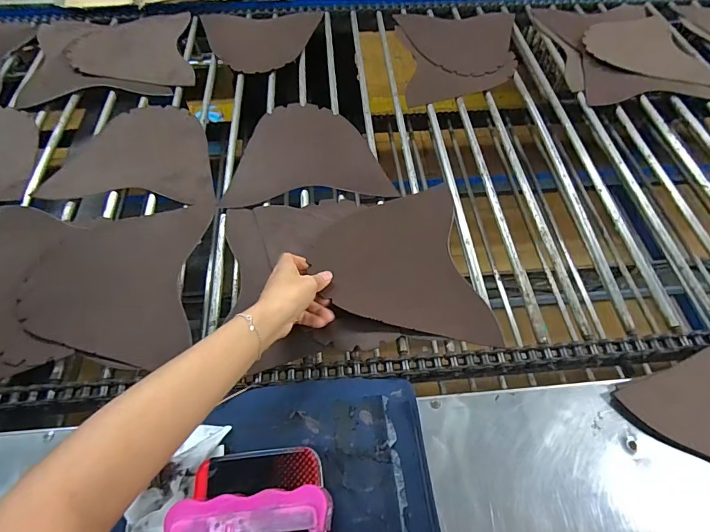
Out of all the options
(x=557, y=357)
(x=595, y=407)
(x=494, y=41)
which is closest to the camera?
(x=595, y=407)

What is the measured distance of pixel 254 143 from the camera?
2.209 feet

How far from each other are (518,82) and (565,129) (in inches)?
5.20

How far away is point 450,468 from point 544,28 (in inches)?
35.03

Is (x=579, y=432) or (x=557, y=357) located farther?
(x=557, y=357)

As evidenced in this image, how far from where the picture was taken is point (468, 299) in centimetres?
53.4

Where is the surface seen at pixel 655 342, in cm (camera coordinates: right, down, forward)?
(37.2, 9.5, 51.2)

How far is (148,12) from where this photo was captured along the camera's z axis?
34.14 inches

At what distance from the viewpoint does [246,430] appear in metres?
0.421

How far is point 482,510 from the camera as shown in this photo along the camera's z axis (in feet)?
1.292

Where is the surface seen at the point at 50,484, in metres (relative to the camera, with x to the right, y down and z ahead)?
(-0.175, 0.126, 0.238)

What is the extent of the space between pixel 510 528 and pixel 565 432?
0.111 m

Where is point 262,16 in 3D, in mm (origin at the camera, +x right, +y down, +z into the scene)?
(-204, -548, 900)

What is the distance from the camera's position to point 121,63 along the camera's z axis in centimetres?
76.6

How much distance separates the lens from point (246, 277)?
1.743ft

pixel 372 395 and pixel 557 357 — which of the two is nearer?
pixel 372 395

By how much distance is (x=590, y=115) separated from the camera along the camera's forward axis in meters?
0.738

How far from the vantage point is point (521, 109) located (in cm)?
74.6

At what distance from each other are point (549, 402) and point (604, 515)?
0.352 feet

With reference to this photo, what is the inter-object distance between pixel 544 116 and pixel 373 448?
620 mm

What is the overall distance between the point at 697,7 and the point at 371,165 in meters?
0.881

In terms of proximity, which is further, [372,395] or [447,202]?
[447,202]

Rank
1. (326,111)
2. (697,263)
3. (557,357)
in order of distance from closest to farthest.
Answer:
(557,357) < (697,263) < (326,111)
